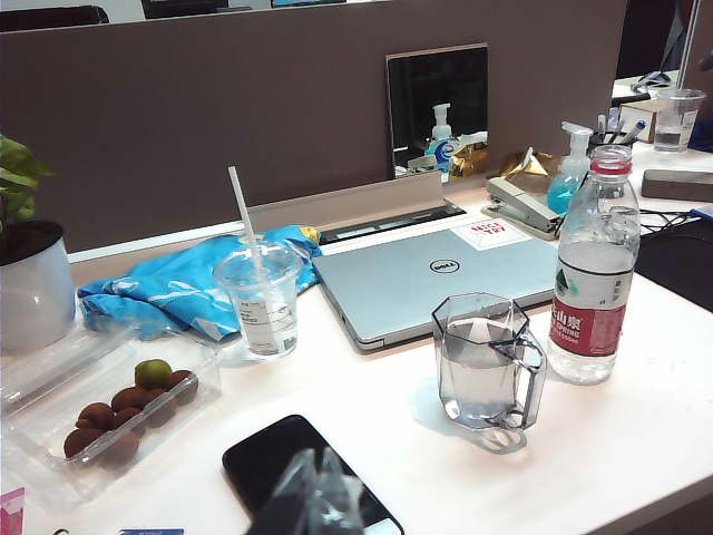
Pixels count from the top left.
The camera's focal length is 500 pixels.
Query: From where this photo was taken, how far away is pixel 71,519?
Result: Approx. 40.5 centimetres.
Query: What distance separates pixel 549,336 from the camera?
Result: Approx. 51.7 centimetres.
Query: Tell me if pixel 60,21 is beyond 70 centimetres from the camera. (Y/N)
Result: Y.
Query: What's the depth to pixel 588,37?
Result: Approx. 98.2 centimetres.
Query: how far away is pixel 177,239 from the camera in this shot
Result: Approx. 84.8 centimetres.
